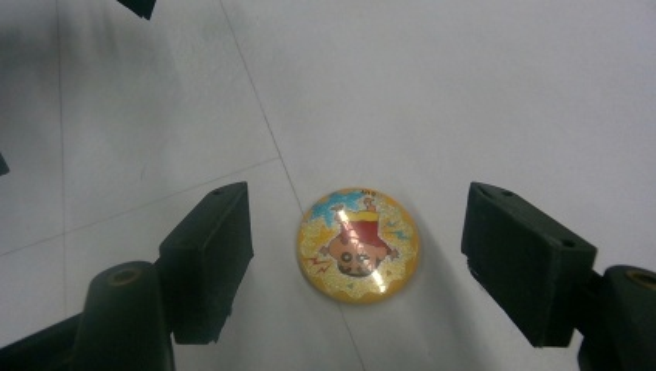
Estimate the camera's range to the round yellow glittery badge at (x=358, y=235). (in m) Somewhere near 0.120 m.
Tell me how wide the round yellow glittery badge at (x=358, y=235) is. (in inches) It measures about 1.7 in.
